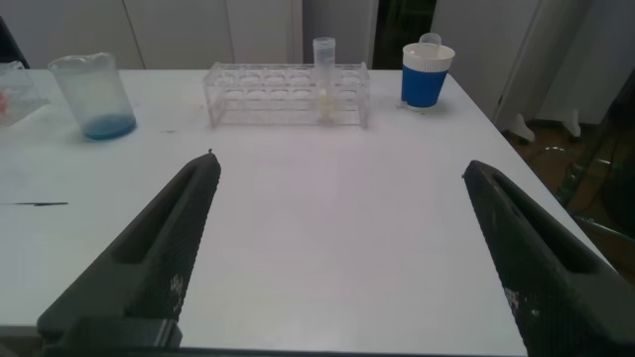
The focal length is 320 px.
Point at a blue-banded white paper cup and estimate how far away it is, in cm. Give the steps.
Pixel: (429, 56)
Edge pixels: (403, 64), (443, 79)
Apparent size = √((443 − 403)² + (79 − 64)²) = 43 px
True size ≈ 6.8 cm
Distance = focal length × true size ÷ apparent size = 320 × 6.8 ÷ 43 = 50.6 cm
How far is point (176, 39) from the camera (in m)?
1.33
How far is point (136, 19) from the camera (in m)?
1.29
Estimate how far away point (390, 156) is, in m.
0.43
